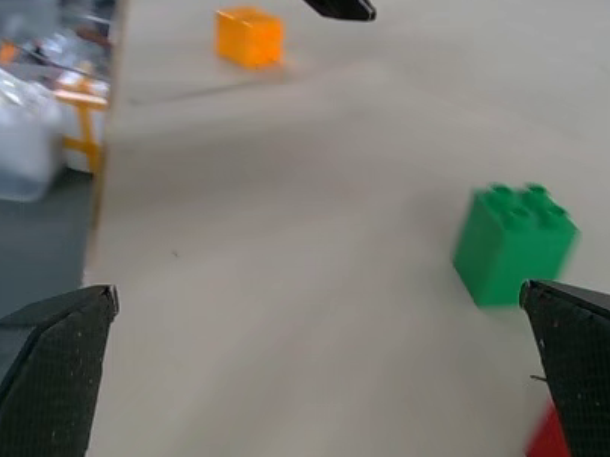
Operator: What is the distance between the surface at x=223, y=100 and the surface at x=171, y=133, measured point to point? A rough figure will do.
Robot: Around 2in.
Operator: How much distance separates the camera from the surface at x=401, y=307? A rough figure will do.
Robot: Around 9in.
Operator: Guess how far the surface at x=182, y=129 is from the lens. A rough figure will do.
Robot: Around 14in.
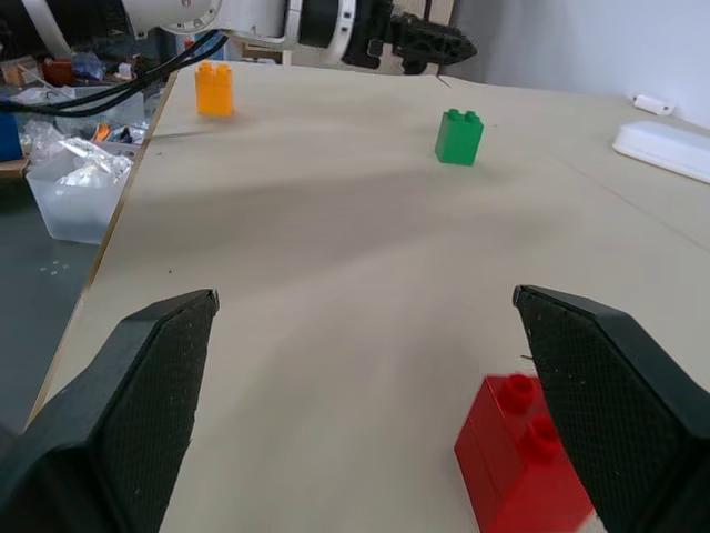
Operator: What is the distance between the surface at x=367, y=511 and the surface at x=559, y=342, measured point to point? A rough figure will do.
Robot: Around 3in.
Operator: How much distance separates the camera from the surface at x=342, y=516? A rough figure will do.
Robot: Around 5in.
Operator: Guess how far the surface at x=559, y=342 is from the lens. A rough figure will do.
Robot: Around 3in.
